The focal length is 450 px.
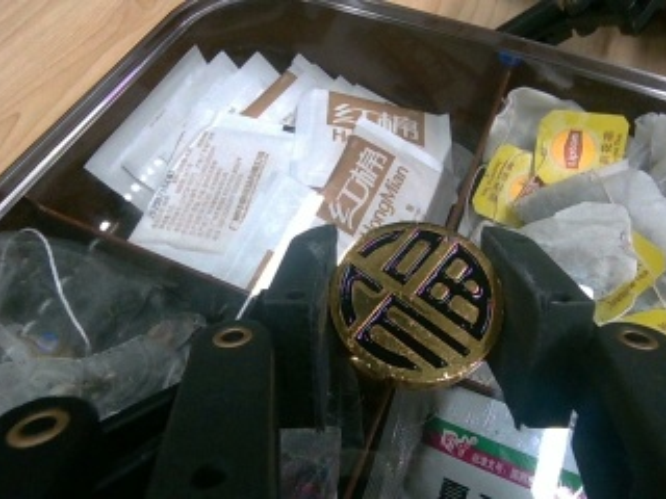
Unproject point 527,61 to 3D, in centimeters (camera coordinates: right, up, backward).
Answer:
(7.1, 6.8, -15.8)

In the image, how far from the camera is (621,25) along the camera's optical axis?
194mm

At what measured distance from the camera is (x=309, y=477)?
0.098 metres

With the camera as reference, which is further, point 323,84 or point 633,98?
point 323,84

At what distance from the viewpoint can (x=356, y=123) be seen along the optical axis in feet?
0.594

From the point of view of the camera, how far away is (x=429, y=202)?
0.171 meters

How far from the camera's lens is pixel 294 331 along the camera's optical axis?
0.077 meters

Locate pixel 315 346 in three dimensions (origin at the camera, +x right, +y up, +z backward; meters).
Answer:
(-0.003, -0.017, -0.078)

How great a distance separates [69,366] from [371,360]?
86 millimetres

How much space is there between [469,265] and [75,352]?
10.9 centimetres

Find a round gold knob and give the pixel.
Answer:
(415,304)

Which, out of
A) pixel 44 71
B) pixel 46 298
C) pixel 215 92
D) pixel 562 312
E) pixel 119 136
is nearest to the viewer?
pixel 562 312

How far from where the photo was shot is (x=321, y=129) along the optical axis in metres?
0.180

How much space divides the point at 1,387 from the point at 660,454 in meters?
0.146

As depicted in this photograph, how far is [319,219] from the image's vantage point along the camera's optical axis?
0.154 metres

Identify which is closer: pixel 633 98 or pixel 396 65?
pixel 633 98

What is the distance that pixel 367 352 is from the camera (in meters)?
0.086

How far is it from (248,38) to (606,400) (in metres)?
0.190
